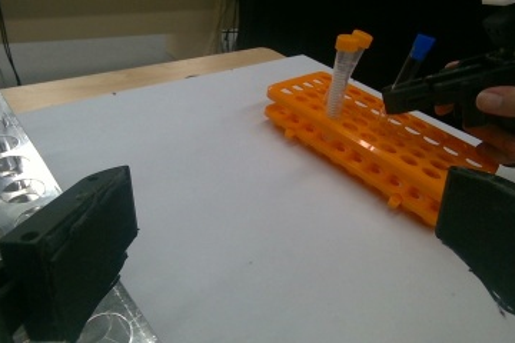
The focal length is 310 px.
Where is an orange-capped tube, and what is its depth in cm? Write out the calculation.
Location: (352, 43)
Opposite edges: (326, 104), (357, 30)
Span in the image = √((357 - 326)² + (104 - 30)²) = 80 px
True span ≈ 7.7 cm
Distance = focal length × true span / span in the image = 310 × 7.7 / 80 = 29.8 cm
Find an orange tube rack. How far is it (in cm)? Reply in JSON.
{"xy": [391, 149], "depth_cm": 31.4}
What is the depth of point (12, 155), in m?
0.177
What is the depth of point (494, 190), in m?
0.075
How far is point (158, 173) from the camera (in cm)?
29.4
